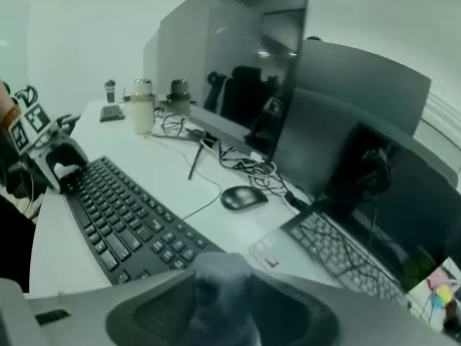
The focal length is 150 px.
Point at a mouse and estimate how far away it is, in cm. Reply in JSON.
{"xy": [239, 199], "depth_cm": 29.3}
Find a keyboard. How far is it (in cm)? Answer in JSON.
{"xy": [134, 237], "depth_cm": 18.6}
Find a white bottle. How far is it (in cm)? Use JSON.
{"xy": [143, 99], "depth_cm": 47.0}
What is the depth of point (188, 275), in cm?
9.6
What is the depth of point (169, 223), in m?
0.214
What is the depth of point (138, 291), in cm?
6.4
